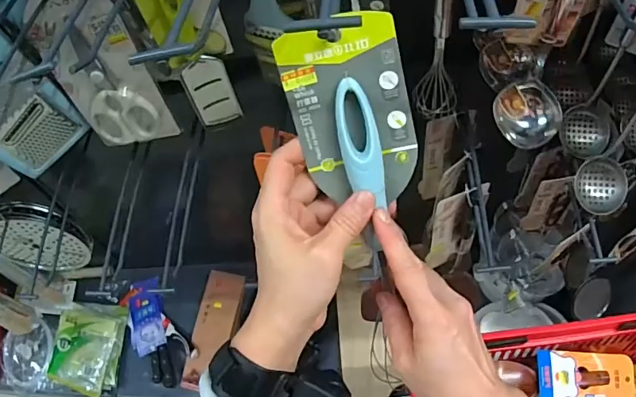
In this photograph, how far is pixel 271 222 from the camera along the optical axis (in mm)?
311

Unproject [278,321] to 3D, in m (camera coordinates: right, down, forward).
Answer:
(-0.026, 0.076, 0.301)

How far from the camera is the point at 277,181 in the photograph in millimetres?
320

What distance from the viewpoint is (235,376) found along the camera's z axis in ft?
0.995

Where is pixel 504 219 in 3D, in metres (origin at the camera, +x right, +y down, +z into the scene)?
(0.355, 0.038, 0.891)

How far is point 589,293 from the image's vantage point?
2.439 feet

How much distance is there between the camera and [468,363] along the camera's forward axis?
29.1cm

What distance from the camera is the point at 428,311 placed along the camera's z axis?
299 millimetres

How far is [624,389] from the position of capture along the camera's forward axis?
1.862ft

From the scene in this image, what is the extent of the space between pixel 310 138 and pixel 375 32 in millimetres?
81

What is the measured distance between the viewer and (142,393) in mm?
1163

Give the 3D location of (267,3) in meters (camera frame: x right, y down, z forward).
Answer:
(-0.057, -0.195, 0.466)

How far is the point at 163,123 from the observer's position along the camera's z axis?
601 mm
